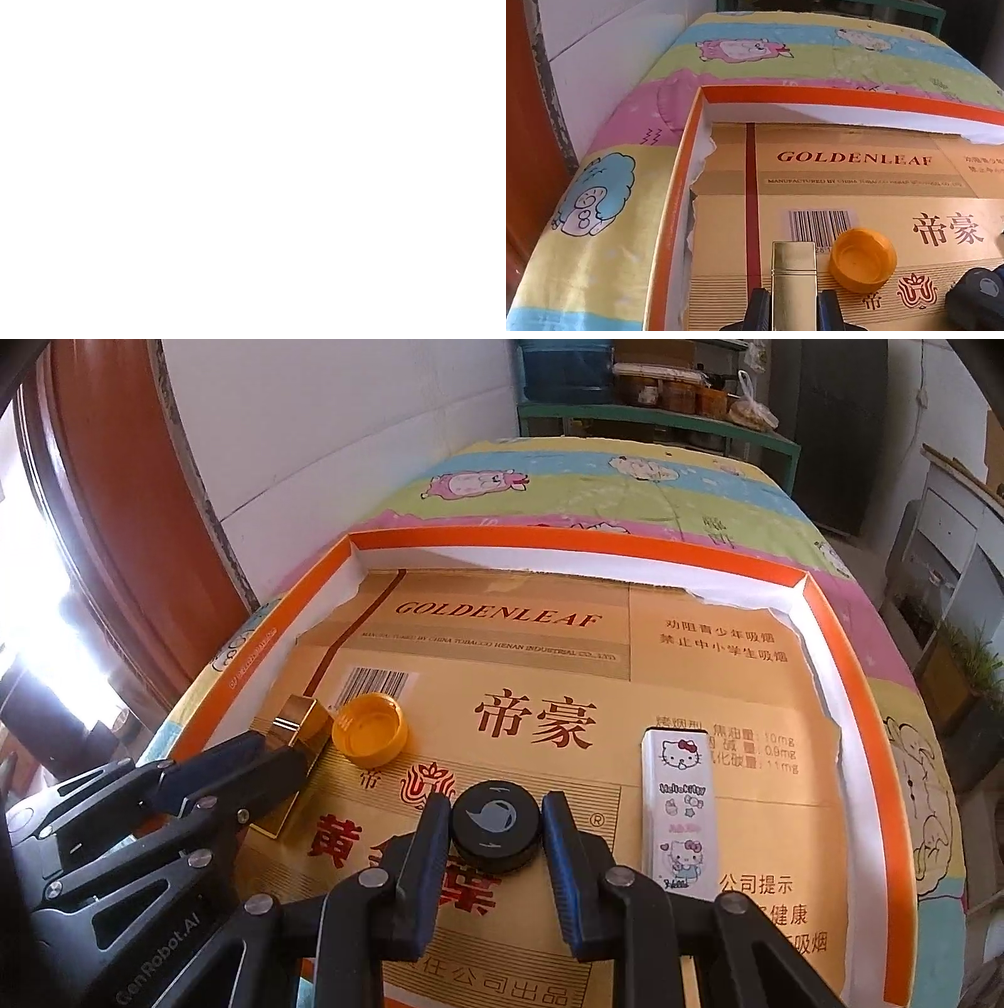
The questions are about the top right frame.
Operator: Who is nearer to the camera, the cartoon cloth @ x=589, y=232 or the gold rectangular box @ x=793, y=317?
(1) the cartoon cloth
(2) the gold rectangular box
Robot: 2
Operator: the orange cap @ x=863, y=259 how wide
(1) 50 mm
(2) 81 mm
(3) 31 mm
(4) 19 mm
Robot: 3
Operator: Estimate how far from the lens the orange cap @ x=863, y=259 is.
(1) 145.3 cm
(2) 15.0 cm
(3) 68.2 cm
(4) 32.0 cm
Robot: 2
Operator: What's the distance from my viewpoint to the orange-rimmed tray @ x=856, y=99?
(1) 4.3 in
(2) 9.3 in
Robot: 2
